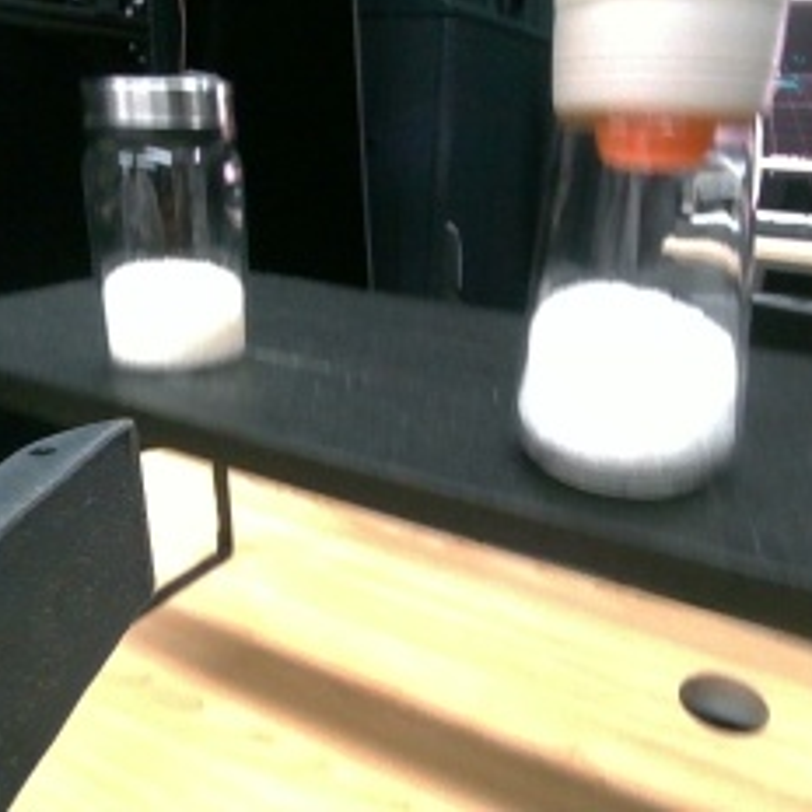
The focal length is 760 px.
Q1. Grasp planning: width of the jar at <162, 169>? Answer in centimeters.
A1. ~5.6 cm.

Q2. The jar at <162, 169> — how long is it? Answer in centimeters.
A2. ~10.5 cm.

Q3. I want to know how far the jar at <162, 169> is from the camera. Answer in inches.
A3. ~10.8 in.

